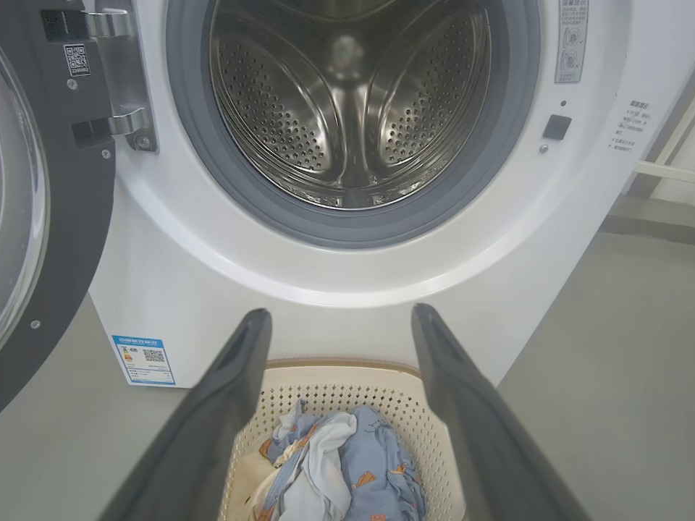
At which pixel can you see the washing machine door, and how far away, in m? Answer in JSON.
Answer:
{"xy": [75, 239], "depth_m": 0.279}

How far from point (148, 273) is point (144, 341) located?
12.1 cm

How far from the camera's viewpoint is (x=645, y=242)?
1.176 meters

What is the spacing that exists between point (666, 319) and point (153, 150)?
3.670 ft

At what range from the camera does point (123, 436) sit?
1.591 ft

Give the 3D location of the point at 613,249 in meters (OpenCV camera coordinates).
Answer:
(0.831, -0.034, 1.098)

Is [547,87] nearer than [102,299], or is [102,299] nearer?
[547,87]

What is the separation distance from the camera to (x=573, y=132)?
0.336 metres

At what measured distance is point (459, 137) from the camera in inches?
14.10

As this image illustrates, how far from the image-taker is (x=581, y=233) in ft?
1.284

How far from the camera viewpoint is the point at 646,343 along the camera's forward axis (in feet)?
2.541

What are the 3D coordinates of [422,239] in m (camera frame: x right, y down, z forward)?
(0.086, -0.024, 0.409)

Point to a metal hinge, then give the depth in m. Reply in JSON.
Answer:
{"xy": [123, 79], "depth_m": 0.276}

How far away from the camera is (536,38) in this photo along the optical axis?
0.289 meters

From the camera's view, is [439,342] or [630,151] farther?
[630,151]

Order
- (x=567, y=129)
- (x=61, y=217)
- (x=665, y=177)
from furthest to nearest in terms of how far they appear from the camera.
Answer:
(x=665, y=177) → (x=567, y=129) → (x=61, y=217)

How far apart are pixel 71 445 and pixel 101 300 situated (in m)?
0.211

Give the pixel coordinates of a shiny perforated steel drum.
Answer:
(351, 109)

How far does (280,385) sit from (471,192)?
339mm

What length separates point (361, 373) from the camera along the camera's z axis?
1.598ft
